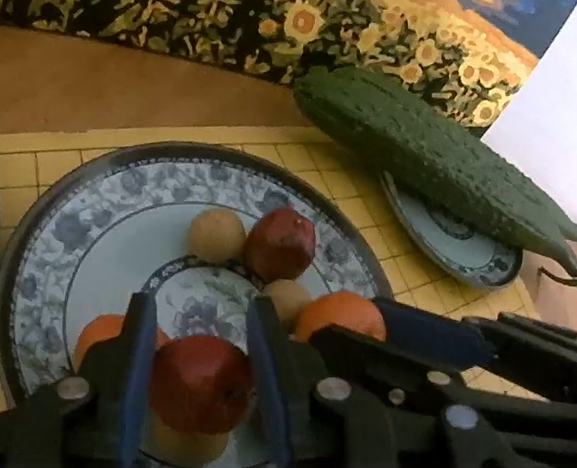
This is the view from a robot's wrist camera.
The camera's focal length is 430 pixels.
Out of point (202, 38) and point (258, 342), closest to the camera is point (258, 342).
Between point (387, 232) and point (219, 406), the object deeper in the scene is point (387, 232).
Point (464, 351) appears at a camera distance of 155 mm.
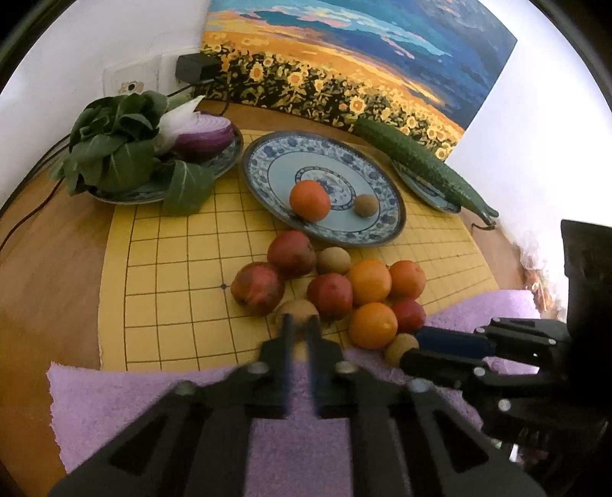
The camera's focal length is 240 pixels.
Out of point (186, 330) and point (381, 95), closest to the camera is point (186, 330).
Between point (417, 392) and point (304, 435), the object deeper in the scene is point (304, 435).
Point (253, 211) appears at a camera distance of 195 mm.
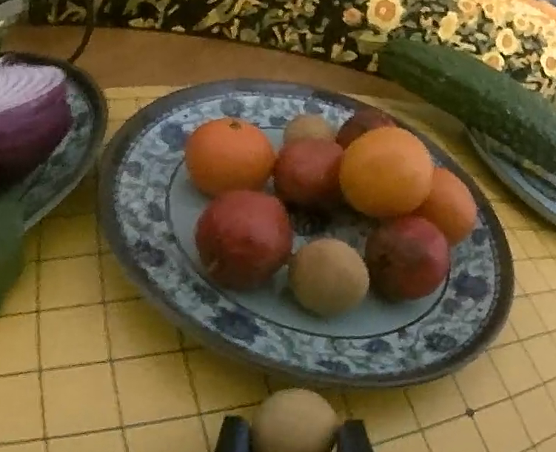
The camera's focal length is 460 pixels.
Out of point (554, 90) and point (34, 144), closest to the camera is point (34, 144).
Between point (552, 350) and point (21, 138), the object deeper in the scene is point (552, 350).
Point (434, 375) appears at a camera distance of 130 mm.
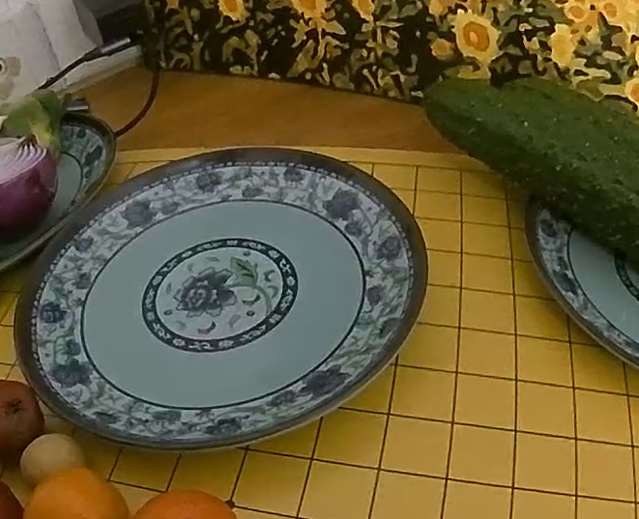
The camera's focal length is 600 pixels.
Out of point (90, 170) and point (523, 450), closest to the camera is point (523, 450).
Between point (338, 34) and point (561, 268), the object deeper in the scene is point (338, 34).
Point (433, 298) appears at a camera distance of 251 mm.
